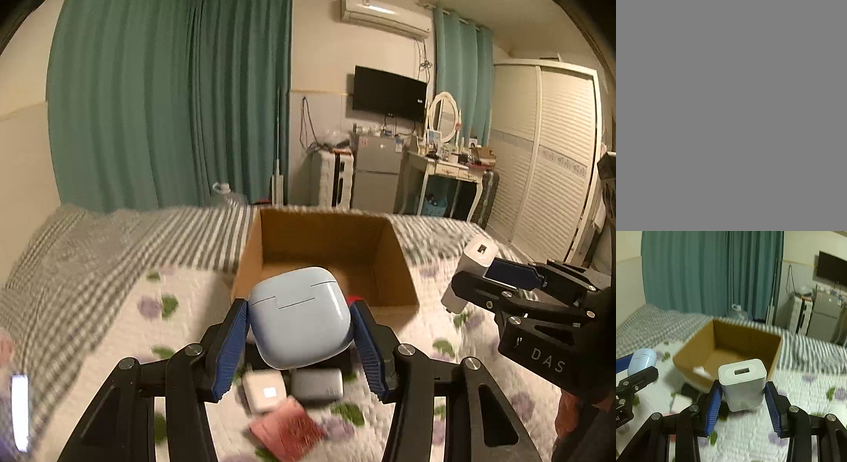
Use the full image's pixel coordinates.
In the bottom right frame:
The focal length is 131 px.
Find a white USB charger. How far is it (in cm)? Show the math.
Position in the image: (744, 383)
Edge pixels: (722, 390), (766, 381)
Size in the image = sqrt((766 - 722)**2 + (390 - 381)**2) = 45 px
True size ~ 3.6 cm
Depth = focal length * true size / size in the image = 131 * 3.6 / 45 = 10.5 cm
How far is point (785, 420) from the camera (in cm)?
6.8
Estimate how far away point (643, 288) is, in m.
0.73
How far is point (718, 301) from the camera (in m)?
2.02
